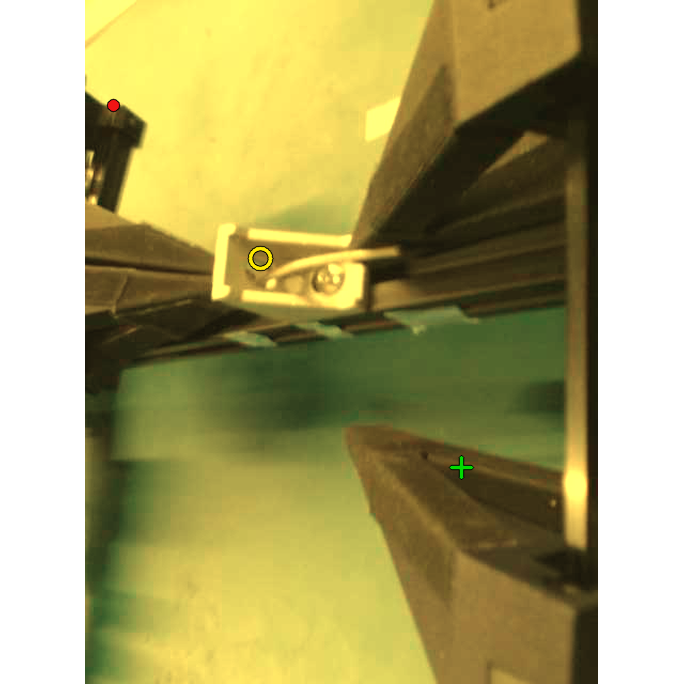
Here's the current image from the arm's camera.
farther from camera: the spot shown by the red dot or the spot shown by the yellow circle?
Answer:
The spot shown by the red dot
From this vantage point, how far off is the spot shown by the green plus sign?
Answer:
About 137 mm
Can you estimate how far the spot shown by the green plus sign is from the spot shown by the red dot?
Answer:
About 310 mm
